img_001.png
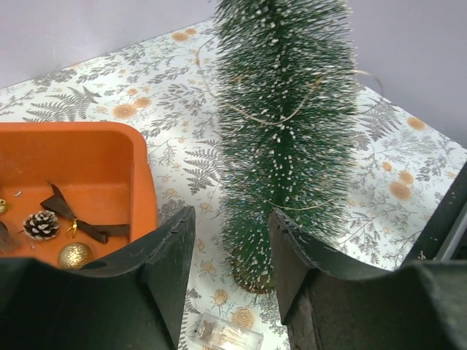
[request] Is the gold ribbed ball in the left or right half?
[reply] left
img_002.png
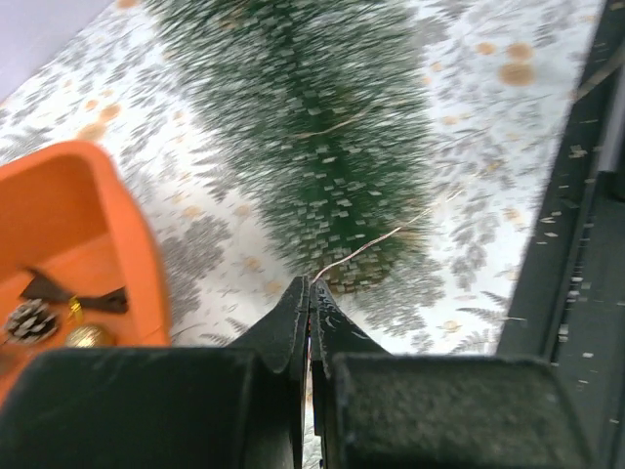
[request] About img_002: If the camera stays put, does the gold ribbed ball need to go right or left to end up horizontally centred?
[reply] right
